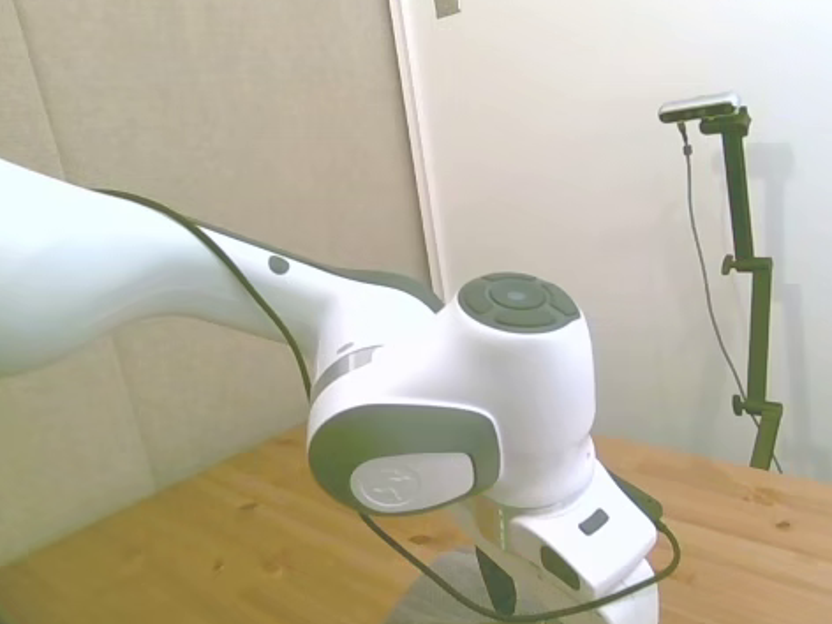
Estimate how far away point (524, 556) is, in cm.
49.5
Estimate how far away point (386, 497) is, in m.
0.391
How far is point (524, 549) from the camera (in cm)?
44.4
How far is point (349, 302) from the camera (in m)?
0.460
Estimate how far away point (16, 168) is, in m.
0.334
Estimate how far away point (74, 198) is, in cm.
34.7
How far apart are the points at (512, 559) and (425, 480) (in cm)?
16.5
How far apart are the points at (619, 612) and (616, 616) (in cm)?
0.3
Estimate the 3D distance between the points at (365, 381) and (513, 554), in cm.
20.7
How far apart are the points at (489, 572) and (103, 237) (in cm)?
39.5
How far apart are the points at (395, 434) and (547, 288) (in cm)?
11.8
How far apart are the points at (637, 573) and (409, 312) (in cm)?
22.0
